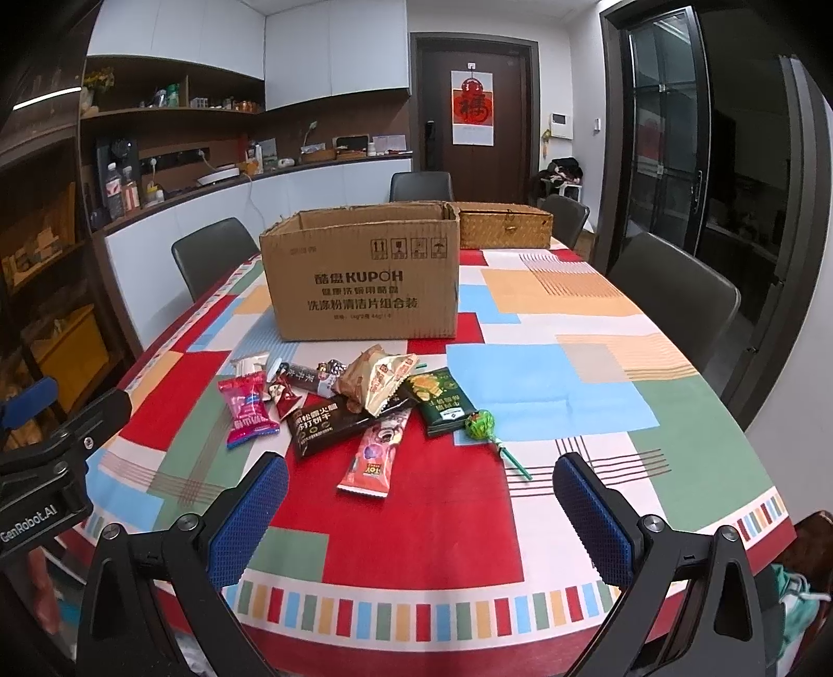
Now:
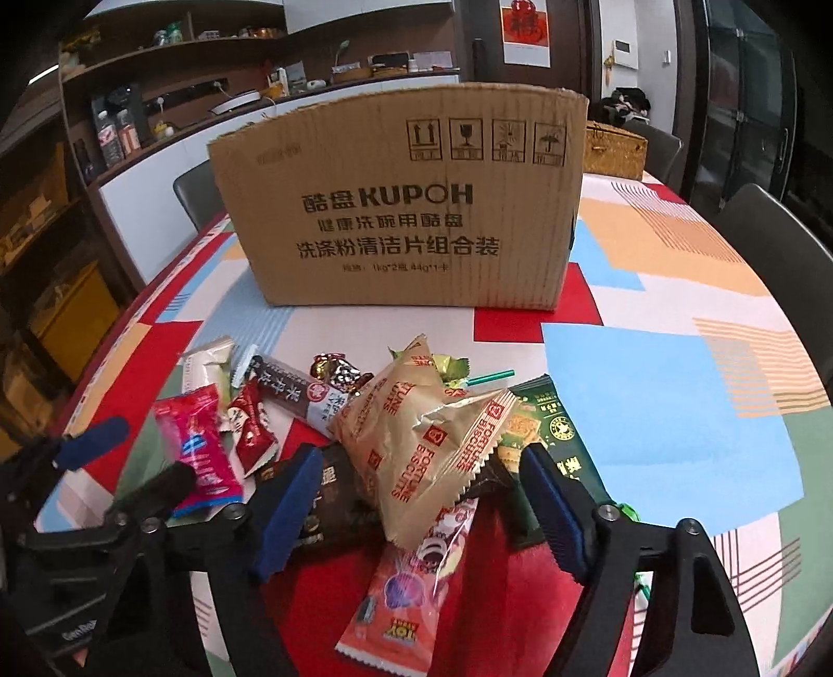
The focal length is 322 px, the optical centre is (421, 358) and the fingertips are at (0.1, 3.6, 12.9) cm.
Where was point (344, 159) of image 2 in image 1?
[339, 256]
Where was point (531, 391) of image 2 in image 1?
[436, 372]
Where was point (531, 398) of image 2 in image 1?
[435, 374]
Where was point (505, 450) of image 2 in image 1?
[420, 392]
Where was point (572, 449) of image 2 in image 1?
[456, 392]
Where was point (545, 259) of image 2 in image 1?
[443, 308]
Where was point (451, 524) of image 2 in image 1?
[395, 423]
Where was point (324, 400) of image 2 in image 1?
[328, 378]
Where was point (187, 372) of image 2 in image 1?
[240, 368]
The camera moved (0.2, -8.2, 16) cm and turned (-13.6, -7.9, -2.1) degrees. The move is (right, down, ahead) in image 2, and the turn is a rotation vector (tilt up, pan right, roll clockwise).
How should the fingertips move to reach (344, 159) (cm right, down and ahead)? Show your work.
In image 1: (339, 256)
Lens distortion: too large to triangulate
Depth ≈ 14.9 cm
Right of the camera ≈ -4.2 cm
Down from the camera ≈ -11.0 cm
From the fingertips = (right, down, depth) - fingertips = (-4.2, -11.0, 14.9) - (0.1, 3.6, 12.9) = (-4.3, -14.6, 2.0) cm
Between the fingers? no
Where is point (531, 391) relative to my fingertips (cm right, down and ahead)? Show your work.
In image 1: (436, 372)
Lens distortion: small
Without the rotation = (436, 372) rotated by (13.6, 7.9, 2.1) degrees = (483, 296)
Disparity in y = 296 - 391 = -95 px
Pixels from centre = 296 - 358 = -62 px
Depth = (focal length * move down - pixels from centre * move ahead) / disparity = (322 * (-8.2) - (-62) * 16) / (-95) = (-2640.4 - (-992)) / (-95) = -1648.4 / (-95) = 17.4 cm
Right of the camera ≈ 6.2 cm
Down from the camera ≈ 1.9 cm
From the fingertips = (right, down, depth) - fingertips = (6.2, 1.9, 17.4) - (0.1, 3.6, 12.9) = (6.1, -1.7, 4.5) cm
Between the fingers? no
